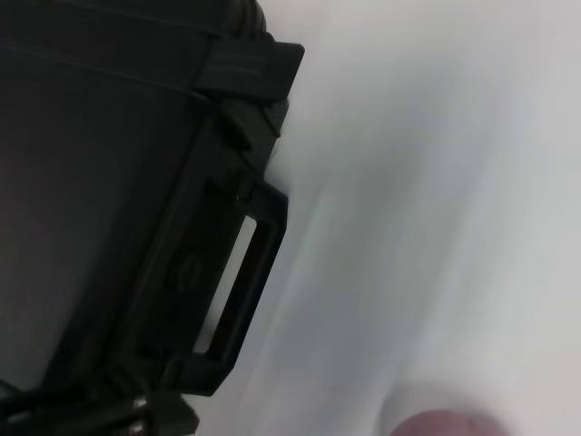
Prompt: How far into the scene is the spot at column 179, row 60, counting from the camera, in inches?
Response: about 9.8 inches

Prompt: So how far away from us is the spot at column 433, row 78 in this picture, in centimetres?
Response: about 33.7 centimetres

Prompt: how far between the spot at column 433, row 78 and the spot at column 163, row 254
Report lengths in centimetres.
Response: about 19.3 centimetres

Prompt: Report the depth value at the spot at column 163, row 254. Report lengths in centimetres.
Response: about 25.3 centimetres

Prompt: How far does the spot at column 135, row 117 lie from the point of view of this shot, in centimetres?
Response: about 24.4 centimetres

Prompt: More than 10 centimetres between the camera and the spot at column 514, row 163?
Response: yes

